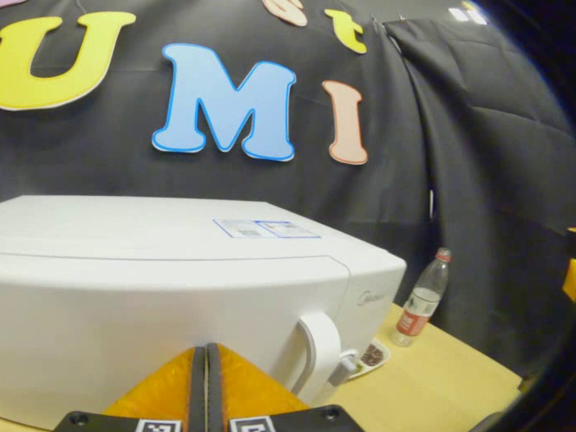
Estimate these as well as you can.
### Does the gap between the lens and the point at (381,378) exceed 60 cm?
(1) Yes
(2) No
2

